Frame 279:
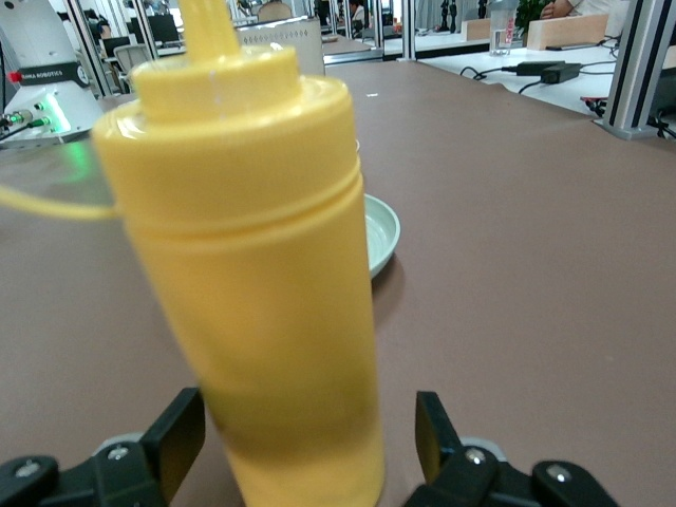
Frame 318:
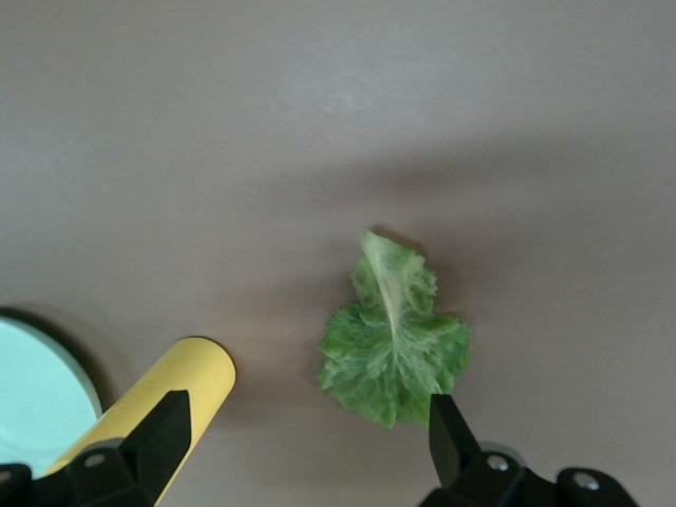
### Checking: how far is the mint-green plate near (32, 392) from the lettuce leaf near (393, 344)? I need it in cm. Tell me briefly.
About 35.4 centimeters apart.

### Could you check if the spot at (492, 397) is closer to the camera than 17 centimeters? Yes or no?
no

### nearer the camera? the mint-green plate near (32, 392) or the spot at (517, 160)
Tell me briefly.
the spot at (517, 160)

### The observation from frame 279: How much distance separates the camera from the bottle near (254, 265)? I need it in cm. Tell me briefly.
Roughly 9.0 centimeters.

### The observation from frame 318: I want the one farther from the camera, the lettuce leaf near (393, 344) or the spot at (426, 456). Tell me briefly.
That would be the spot at (426, 456).

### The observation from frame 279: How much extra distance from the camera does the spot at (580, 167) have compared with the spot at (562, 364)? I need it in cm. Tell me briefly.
Depth difference is 24.6 centimeters.

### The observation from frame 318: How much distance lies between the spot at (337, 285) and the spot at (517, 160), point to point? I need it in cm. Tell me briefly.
I get 15.6 centimeters.

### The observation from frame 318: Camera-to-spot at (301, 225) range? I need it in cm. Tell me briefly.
Its depth is about 30.8 centimeters.

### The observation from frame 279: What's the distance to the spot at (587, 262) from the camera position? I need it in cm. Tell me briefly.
Roughly 30.8 centimeters from the viewpoint.

